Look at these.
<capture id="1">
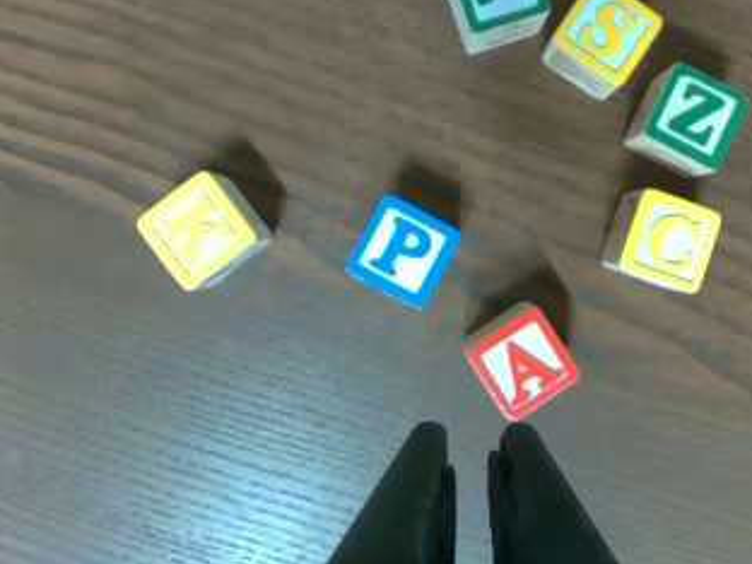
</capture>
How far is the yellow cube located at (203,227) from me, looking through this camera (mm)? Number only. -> 265
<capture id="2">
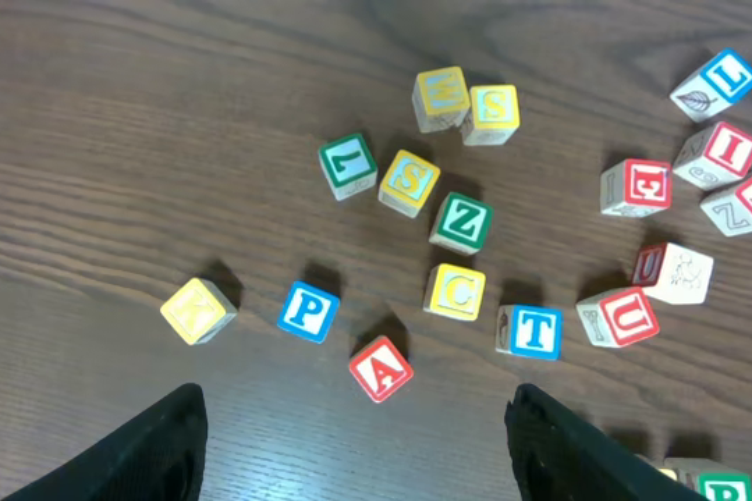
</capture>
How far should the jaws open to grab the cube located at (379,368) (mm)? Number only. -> 30
